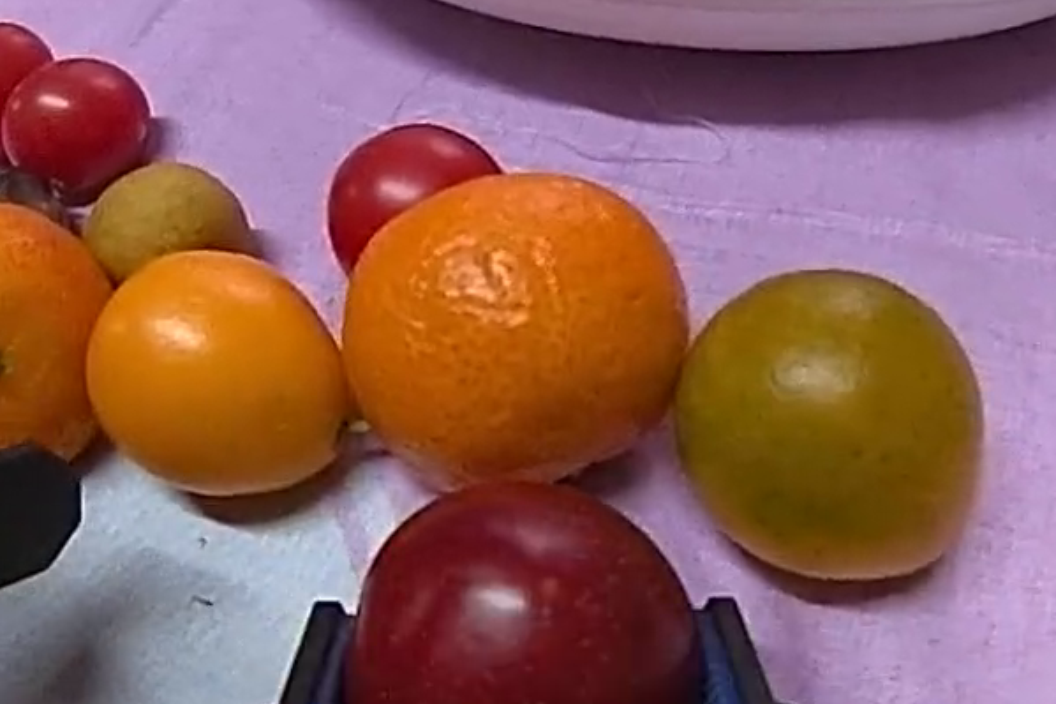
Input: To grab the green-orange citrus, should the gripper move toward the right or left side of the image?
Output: right
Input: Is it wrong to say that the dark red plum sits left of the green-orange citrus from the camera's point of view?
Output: no
